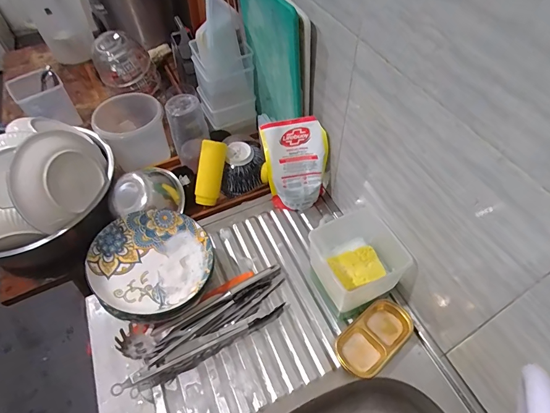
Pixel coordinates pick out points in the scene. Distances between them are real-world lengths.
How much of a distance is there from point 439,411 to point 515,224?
39.8cm

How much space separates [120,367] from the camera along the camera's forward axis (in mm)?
629

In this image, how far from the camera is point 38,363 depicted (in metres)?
1.388

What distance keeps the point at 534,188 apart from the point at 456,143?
0.105m

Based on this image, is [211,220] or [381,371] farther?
[211,220]

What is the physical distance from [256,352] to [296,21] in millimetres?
594

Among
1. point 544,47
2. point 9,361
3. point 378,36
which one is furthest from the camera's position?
point 9,361

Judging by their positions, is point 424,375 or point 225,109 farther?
point 225,109

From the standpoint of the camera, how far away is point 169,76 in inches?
47.08

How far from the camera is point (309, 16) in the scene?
62.1 cm

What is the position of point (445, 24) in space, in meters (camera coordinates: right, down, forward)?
(0.187, -0.199, 0.382)

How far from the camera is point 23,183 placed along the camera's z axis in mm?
671

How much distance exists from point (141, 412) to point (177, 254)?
0.275m

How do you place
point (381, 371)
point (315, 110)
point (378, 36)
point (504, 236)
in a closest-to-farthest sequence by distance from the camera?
1. point (504, 236)
2. point (378, 36)
3. point (381, 371)
4. point (315, 110)

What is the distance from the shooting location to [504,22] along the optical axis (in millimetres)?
320

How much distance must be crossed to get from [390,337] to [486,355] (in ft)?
0.500

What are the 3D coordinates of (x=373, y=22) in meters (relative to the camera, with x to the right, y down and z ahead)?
(0.140, -0.261, 0.497)

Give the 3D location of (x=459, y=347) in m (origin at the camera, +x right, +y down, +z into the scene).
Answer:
(0.322, 0.246, 0.611)

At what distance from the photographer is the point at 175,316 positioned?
66.2 centimetres

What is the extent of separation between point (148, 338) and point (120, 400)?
10.7 cm

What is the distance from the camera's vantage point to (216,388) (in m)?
0.609

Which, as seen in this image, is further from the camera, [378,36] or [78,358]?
[78,358]

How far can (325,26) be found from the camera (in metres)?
0.609
